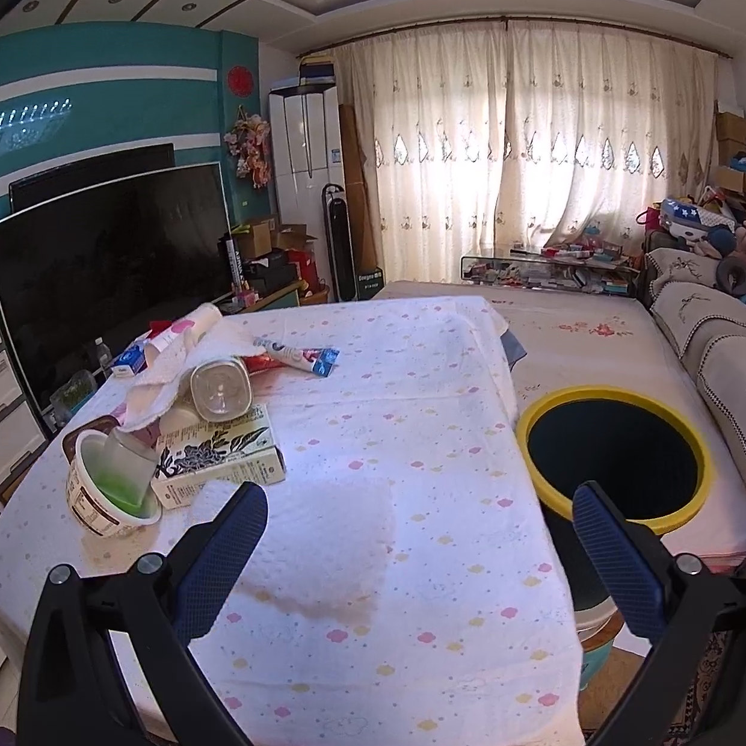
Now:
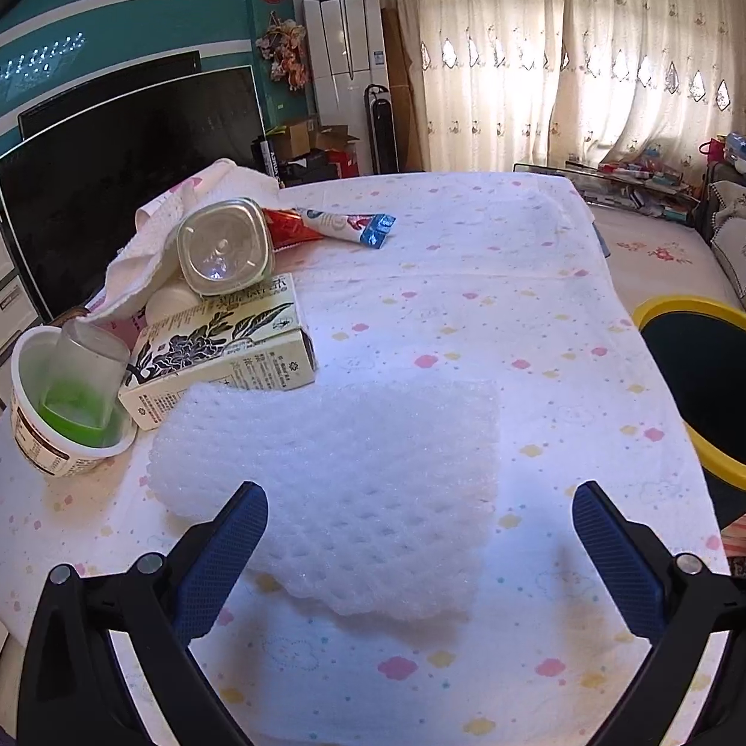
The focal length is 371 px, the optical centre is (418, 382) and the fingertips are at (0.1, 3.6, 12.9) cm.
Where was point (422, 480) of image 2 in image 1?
[349, 533]
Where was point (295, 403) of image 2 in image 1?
[273, 493]
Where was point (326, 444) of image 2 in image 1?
[294, 516]
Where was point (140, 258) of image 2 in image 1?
[154, 384]
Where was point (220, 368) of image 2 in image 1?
[224, 470]
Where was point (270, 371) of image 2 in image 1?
[256, 473]
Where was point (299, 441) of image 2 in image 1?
[278, 515]
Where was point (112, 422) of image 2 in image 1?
[145, 501]
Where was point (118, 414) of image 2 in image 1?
[149, 496]
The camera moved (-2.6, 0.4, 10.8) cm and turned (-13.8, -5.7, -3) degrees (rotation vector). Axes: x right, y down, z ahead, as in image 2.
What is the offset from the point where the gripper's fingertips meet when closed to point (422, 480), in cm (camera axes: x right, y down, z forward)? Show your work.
In image 1: (349, 533)
Lens distortion: too large to triangulate
Estimated depth ~ 14.0 cm
Right of the camera = (x - centre x) * depth / focal length = (422 - 418) * 14.0 / 371 = 0.2 cm
Down from the camera = (y - centre y) * depth / focal length = (480 - 382) * 14.0 / 371 = 3.7 cm
Offset = (right, down, depth) - fingertips = (0.2, 3.7, 14.0) - (0.1, 3.6, 12.9) = (0.1, 0.1, 1.1) cm
Would the fingertips close on that exact spot? maybe
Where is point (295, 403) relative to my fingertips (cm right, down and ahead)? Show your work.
In image 1: (273, 493)
Lens distortion: too large to triangulate
Estimated depth ~ 16.7 cm
Right of the camera ~ -5.8 cm
Down from the camera ~ 1.0 cm
Offset = (right, down, depth) - fingertips = (-5.8, 1.0, 16.7) - (0.1, 3.6, 12.9) = (-5.9, -2.6, 3.8) cm
Would the fingertips close on that exact spot? no
